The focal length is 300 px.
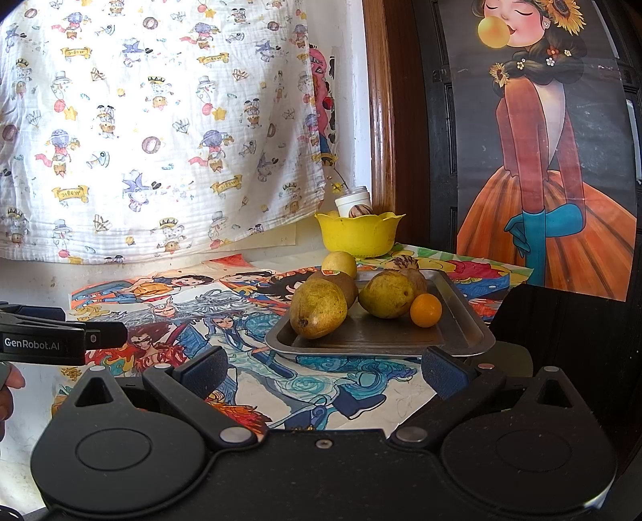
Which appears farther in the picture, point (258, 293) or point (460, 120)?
point (460, 120)

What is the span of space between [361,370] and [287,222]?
52.6 centimetres

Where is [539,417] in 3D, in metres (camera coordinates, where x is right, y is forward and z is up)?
(0.051, 0.052, -0.033)

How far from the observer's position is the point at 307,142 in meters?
0.692

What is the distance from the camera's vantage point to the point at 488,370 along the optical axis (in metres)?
0.082

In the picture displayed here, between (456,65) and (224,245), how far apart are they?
914 mm

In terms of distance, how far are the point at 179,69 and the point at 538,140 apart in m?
0.927

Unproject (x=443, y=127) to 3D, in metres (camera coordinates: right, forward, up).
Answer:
(0.390, 0.838, 0.487)

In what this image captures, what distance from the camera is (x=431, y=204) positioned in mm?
935

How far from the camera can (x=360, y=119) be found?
803mm

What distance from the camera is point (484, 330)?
0.795ft

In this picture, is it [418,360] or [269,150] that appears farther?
[269,150]

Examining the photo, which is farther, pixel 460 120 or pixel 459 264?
pixel 460 120

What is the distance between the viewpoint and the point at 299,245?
76.5 centimetres

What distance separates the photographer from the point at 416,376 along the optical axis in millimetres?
211

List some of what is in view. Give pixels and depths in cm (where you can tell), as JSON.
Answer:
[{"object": "brown kiwi", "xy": [345, 283]}, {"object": "metal tray", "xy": [462, 333], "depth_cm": 27.3}, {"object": "striped fruit", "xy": [360, 211], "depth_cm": 61.8}, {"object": "yellow bowl", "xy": [359, 235], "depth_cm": 64.4}, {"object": "yellow fruit", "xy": [339, 263]}, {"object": "dark door", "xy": [555, 334], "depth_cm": 67.8}]

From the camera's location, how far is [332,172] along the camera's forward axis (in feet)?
2.562

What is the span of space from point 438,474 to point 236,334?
27.3cm
